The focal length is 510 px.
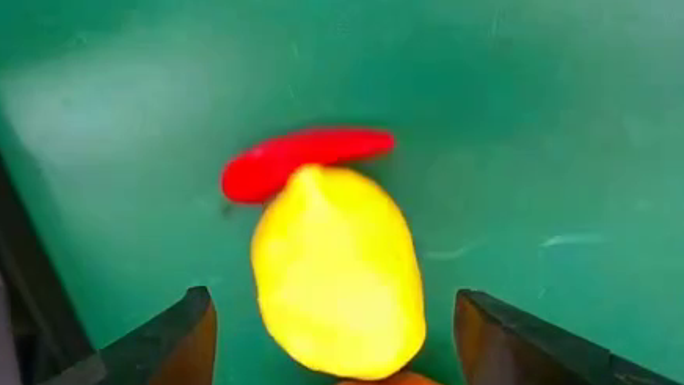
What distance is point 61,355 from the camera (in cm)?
18.2

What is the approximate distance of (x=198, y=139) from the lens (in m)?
0.162

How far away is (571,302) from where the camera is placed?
18.2 centimetres

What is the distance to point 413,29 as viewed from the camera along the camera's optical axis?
0.480 feet

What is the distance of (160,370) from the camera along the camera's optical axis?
7.0 centimetres

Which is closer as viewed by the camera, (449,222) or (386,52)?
(386,52)

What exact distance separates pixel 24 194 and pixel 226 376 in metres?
0.106

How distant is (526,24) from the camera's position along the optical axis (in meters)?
0.145

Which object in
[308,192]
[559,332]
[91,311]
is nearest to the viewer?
[559,332]

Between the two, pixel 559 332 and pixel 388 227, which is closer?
pixel 559 332

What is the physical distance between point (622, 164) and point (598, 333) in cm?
6.5

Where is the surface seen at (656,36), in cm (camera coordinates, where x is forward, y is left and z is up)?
(14.5, -8.3, 4.1)

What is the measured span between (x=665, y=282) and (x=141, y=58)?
18.4 cm

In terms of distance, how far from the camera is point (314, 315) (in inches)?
5.27

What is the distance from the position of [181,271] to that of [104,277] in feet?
0.105

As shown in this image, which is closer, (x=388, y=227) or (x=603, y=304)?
(x=388, y=227)

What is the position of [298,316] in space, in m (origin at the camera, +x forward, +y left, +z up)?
(0.135, 0.012, -0.033)

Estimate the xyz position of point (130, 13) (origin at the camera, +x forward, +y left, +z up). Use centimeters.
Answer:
(14.6, 6.2, 5.2)

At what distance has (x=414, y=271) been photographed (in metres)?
0.142

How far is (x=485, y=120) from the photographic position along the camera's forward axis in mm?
156

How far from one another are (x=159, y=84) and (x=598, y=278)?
157 millimetres

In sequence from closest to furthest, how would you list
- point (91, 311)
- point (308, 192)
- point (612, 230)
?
1. point (308, 192)
2. point (612, 230)
3. point (91, 311)

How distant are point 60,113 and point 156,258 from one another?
0.060 metres
